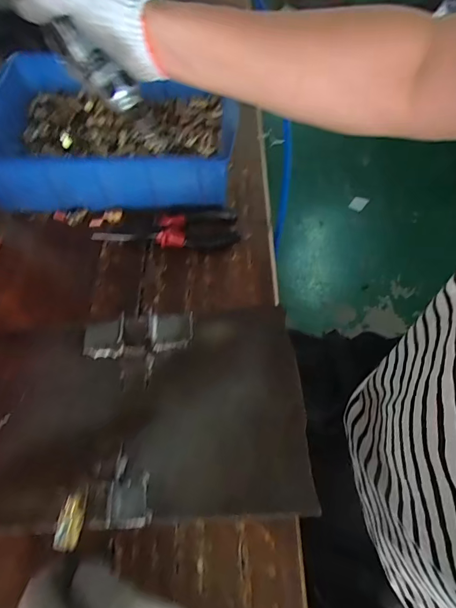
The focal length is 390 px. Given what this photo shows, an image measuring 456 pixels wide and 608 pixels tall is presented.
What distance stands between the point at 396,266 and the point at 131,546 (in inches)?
49.05

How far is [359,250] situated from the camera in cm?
134.9

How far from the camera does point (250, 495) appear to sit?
0.984ft

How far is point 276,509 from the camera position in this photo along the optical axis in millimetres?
296

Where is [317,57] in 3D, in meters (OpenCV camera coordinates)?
(0.076, -0.211, 0.333)

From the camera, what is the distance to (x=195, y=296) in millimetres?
409

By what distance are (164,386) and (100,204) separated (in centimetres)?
23.6

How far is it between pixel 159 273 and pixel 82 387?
0.146 m

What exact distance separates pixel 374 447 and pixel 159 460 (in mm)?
204

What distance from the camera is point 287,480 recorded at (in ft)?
0.999

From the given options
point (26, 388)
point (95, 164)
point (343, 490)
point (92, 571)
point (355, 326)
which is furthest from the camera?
point (355, 326)

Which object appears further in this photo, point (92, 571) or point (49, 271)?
point (49, 271)

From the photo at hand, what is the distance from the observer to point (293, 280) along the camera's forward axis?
1.285 meters

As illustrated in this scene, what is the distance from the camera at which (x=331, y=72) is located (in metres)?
0.339

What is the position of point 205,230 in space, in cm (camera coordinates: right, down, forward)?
(-2.6, -8.4, 44.5)

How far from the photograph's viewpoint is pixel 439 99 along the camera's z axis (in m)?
0.324

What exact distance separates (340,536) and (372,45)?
1.577ft

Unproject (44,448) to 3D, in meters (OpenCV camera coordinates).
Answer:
(-0.150, 0.118, 0.318)

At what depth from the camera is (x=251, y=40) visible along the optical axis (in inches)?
13.15

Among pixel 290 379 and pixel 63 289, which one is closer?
pixel 290 379

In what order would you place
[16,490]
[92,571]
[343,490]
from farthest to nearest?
[343,490] > [16,490] > [92,571]

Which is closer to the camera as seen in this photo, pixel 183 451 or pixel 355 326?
pixel 183 451

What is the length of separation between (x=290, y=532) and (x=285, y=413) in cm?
8.8
